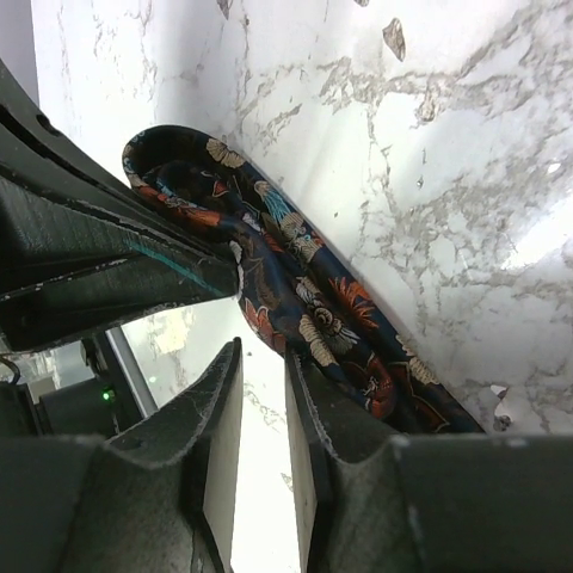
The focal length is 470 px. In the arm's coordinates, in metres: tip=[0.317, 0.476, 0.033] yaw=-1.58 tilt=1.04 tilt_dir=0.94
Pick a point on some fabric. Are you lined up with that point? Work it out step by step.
Fabric: pixel (302, 301)
Spot straight below the gripper: (263, 352)
Gap right in the image: about 0.009 m
Gap up in the image: about 0.018 m
Image right, in the arm's axes = (cos(yaw), sin(yaw)) = (cos(-1.58), sin(-1.58)) = (-0.009, -1.000)
Image up, in the arm's axes = (-sin(yaw), cos(yaw)) = (1.000, -0.009)
Move = gap right * image right + gap up * image up = 0.009 * (-0.009, -1.000) + 0.018 * (1.000, -0.009) = (0.018, -0.009) m
New position = tip + move = (0.317, 0.476) + (0.018, -0.009) = (0.335, 0.467) m
Distance to move = sqrt(0.018^2 + (-0.009)^2) = 0.02012 m
Lined up (within 0.02 m)? 0.02012 >= 0.02, so no
